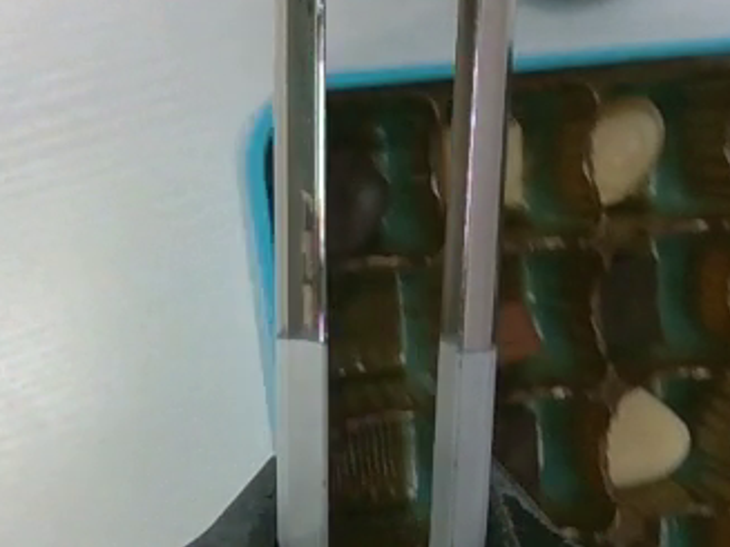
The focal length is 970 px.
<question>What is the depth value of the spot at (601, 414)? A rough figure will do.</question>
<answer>28 cm</answer>
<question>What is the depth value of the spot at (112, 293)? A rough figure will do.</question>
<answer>29 cm</answer>
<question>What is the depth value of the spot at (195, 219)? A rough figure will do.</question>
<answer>29 cm</answer>
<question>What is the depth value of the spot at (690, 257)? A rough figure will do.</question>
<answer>28 cm</answer>
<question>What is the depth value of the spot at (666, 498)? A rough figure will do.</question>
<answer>29 cm</answer>
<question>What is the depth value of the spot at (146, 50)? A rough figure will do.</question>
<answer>28 cm</answer>
